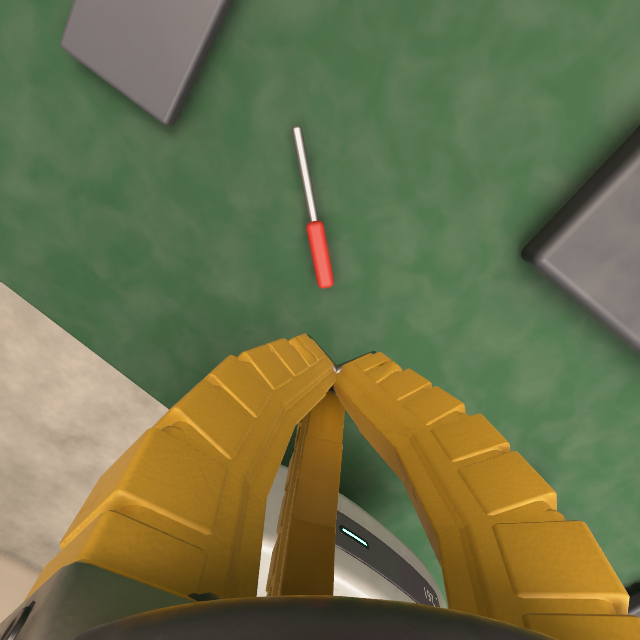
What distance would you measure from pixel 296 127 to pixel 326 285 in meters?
0.149

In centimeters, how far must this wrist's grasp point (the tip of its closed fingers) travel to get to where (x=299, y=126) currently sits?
26.3

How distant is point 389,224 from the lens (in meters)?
0.341

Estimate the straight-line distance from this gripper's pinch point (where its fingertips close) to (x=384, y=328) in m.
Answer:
0.263

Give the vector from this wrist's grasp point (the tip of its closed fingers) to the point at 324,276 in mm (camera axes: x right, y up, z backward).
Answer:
(0, 70, -213)

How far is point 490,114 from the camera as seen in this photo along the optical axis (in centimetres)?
30.1

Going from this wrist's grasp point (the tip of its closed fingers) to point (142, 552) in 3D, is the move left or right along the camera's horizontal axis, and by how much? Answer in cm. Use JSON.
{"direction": "left", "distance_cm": 2.5}

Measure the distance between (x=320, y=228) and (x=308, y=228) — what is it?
0.039 feet

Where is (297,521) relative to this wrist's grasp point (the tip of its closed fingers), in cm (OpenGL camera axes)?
(-1.1, -3.4, 3.7)

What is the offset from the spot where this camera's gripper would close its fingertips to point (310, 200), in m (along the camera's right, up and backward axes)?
(-0.014, 0.141, -0.192)

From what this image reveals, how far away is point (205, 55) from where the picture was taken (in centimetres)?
28.5

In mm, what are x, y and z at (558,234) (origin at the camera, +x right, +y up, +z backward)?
(220, 79, -307)

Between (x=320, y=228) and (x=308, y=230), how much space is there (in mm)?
12

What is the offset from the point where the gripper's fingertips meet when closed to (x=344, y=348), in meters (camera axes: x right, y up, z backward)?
(0.025, -0.009, -0.265)

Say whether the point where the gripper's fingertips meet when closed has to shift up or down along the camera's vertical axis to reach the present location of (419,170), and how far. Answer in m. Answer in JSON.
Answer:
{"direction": "up", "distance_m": 0.168}

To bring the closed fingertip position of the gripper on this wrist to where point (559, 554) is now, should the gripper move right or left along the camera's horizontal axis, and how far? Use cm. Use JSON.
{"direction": "right", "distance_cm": 3.4}

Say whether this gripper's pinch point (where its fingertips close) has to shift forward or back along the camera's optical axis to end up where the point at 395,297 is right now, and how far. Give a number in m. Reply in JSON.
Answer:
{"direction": "forward", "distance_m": 0.238}

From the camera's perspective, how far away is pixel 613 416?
1.392 ft

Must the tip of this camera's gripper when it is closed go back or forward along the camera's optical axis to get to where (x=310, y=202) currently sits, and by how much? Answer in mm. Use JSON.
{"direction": "forward", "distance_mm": 192}

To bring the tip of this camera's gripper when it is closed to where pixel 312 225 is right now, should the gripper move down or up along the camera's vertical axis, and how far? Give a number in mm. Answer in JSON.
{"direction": "up", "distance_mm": 117}
